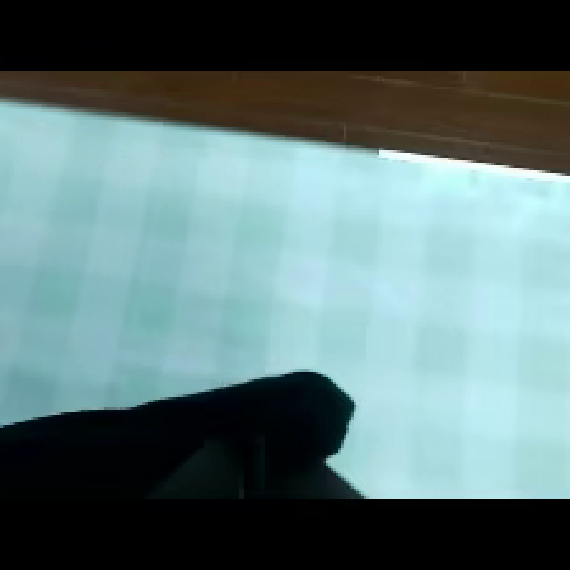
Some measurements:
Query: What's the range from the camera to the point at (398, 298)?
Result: The point at (398, 298) sits about 48.4 cm away.
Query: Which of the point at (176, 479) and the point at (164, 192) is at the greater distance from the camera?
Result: The point at (164, 192) is the more distant one.
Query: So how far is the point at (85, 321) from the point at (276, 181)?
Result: Somewhere around 20.6 cm.
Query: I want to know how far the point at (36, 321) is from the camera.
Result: Roughly 48.4 cm from the viewpoint.
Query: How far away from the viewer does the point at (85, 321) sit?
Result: Roughly 48.3 cm.
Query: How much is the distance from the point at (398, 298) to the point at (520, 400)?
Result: Estimated: 12.4 cm.
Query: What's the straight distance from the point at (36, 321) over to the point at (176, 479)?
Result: I get 37.9 cm.
